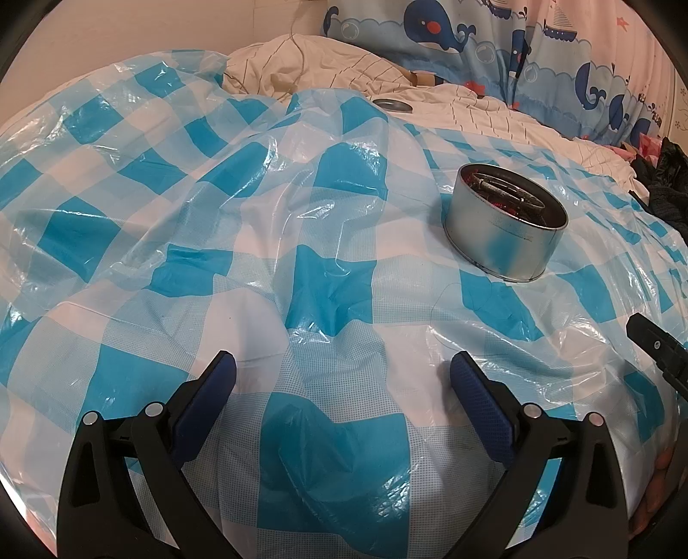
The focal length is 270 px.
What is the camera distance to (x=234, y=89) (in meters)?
0.41

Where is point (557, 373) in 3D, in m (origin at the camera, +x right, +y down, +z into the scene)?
(0.119, 0.052, 0.104)

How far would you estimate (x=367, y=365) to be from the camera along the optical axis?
10.7 cm

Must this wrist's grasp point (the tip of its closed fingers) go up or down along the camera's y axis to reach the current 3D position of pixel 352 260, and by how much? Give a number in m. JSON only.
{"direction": "up", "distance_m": 0.047}

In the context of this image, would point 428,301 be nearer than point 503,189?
Yes

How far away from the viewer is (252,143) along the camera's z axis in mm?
204

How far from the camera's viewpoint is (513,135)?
0.51 m

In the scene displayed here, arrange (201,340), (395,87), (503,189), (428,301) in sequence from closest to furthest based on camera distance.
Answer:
(201,340)
(428,301)
(503,189)
(395,87)

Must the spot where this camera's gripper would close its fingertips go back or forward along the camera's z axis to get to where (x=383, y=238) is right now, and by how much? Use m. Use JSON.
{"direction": "forward", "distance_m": 0.046}

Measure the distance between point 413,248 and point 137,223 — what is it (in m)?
0.20

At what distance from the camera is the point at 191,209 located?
16.9 centimetres

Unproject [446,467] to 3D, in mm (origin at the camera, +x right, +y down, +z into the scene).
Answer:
(36, 64, 70)

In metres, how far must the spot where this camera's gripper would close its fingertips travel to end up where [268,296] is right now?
0.05

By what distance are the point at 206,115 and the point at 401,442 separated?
0.38m

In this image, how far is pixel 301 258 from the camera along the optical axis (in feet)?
0.53

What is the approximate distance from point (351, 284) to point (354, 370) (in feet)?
0.18

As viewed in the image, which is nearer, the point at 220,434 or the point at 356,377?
the point at 220,434

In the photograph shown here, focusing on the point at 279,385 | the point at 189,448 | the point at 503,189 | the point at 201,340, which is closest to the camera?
the point at 189,448

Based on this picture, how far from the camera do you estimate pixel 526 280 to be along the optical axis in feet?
0.52

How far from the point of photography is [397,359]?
11.1 cm

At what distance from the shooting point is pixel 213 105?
0.902ft

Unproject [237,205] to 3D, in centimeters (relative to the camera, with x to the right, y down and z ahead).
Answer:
(-8.0, -5.8, 18.8)

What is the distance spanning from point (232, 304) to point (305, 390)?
0.06m

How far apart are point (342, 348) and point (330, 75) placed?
81.9 centimetres

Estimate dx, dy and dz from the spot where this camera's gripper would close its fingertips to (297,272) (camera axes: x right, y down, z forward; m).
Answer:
(-0.026, -0.040, 0.025)

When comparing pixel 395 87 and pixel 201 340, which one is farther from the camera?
pixel 395 87

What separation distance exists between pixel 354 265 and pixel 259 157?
0.13 m
